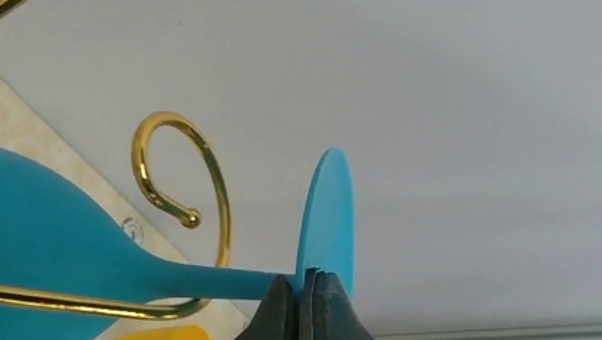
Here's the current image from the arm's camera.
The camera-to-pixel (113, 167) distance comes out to 26.7 inches.
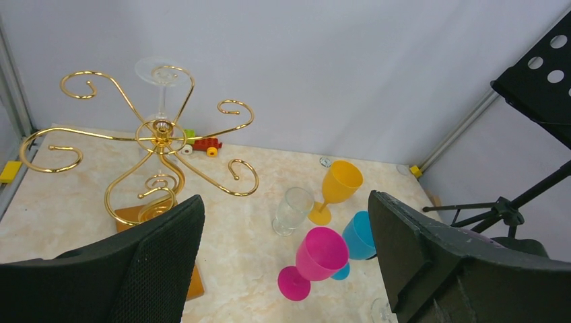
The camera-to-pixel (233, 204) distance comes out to 27.8 inches.
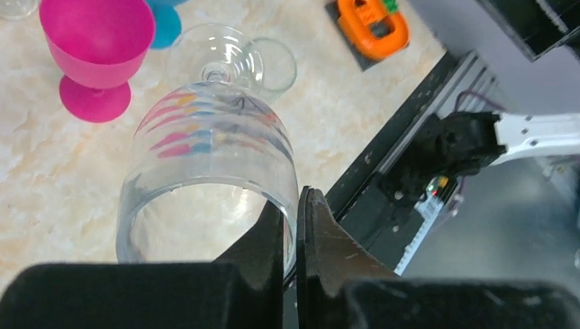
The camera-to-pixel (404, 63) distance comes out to 27.5 inches.
